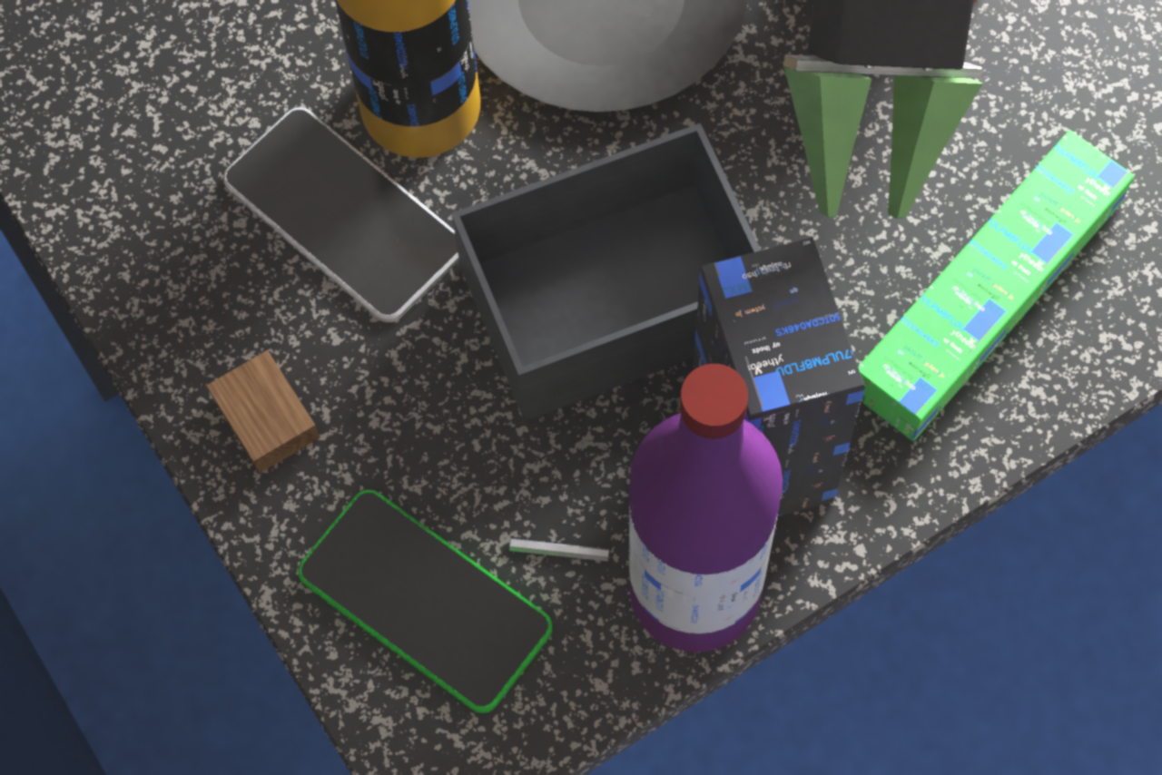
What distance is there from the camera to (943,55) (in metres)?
1.099

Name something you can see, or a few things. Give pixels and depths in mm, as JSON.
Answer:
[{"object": "box", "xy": [991, 284], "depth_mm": 1285}]

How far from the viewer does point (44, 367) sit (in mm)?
2320

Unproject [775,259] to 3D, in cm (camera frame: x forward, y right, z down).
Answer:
(113.4, 10.1, -6.6)

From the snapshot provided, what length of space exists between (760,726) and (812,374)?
43.57 inches

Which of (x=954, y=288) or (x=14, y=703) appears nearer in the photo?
(x=954, y=288)

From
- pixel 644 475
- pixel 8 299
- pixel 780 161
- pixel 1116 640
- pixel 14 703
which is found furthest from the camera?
pixel 8 299

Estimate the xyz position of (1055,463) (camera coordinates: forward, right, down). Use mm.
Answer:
(1286, 280, 45)

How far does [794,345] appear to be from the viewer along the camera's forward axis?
43.91 inches

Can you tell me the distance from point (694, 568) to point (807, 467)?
13.6cm

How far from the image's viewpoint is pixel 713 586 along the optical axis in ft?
3.687

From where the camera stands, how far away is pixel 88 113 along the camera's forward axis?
1.382 m

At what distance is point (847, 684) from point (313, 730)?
0.534 meters

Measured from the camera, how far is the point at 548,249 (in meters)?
1.336

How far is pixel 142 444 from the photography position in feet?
7.497

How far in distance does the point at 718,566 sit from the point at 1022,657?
116.4cm

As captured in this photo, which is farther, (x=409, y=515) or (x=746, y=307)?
(x=409, y=515)

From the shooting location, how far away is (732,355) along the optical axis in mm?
1114
